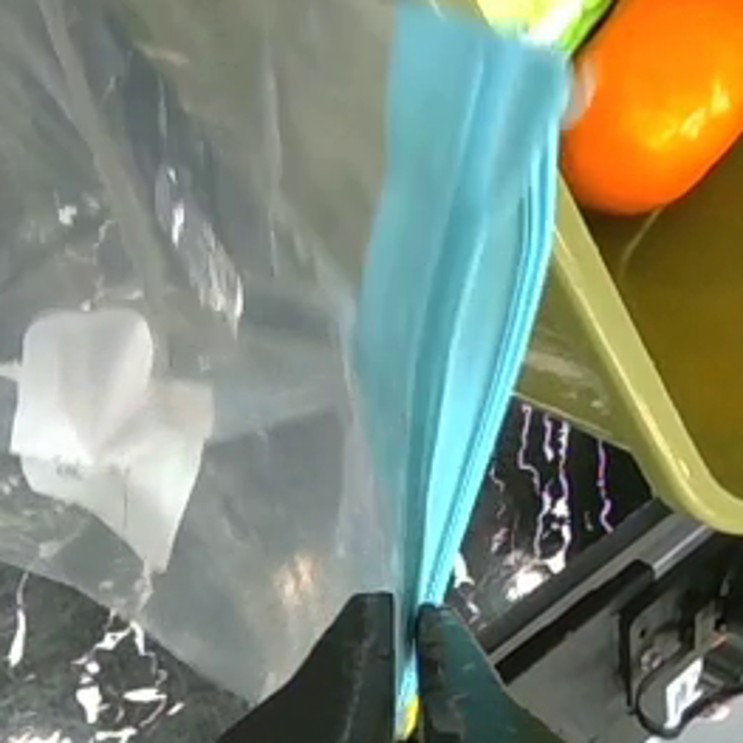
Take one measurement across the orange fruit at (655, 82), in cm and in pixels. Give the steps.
True span ≈ 5.4 cm
Endpoints: (590, 38), (735, 137)
Span in pixels = sqrt((735 - 590)^2 + (137 - 38)^2) = 176 px
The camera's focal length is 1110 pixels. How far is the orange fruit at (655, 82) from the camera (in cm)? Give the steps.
Distance = focal length * true span / span in pixels = 1110 * 5.4 / 176 = 34.1 cm
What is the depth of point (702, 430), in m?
0.30
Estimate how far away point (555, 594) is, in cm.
53.4
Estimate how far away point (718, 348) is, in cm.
32.8
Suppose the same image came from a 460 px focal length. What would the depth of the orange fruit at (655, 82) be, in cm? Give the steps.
Distance = focal length * true span / span in pixels = 460 * 5.4 / 176 = 14.1 cm
